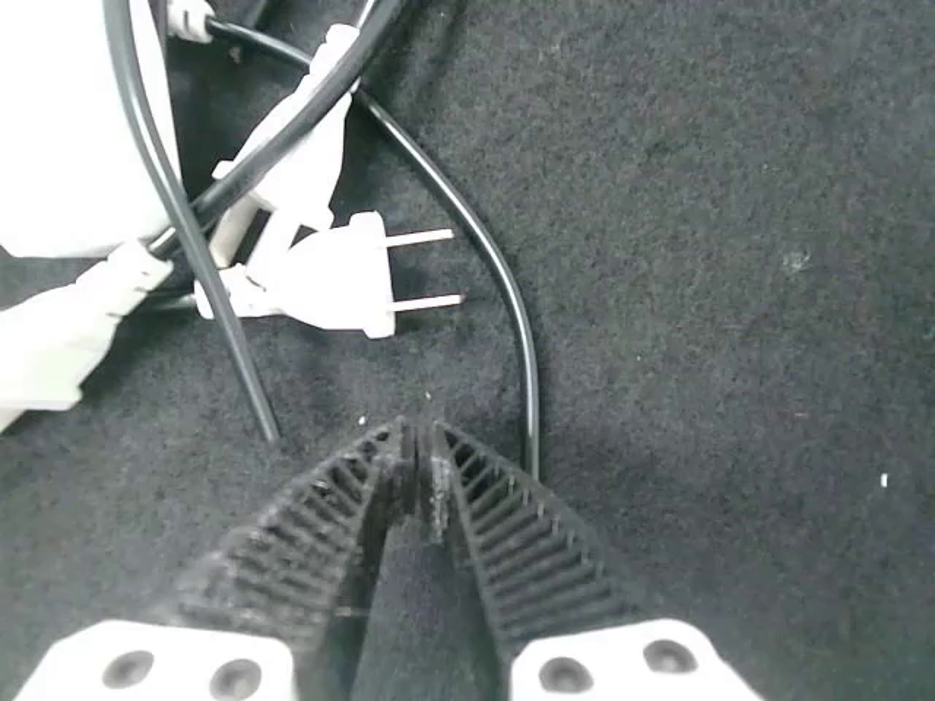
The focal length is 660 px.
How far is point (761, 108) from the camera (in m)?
0.139
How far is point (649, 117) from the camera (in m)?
0.139
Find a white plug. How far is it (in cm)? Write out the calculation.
Position in the image: (332, 281)
Edges: (326, 230), (371, 338)
Size in the image = √((371 − 326)² + (338 − 230)²) = 117 px
Physical size ≈ 2.2 cm
Distance = focal length × physical size / size in the image = 660 × 2.2 / 117 = 12.4 cm
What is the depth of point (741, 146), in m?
0.139
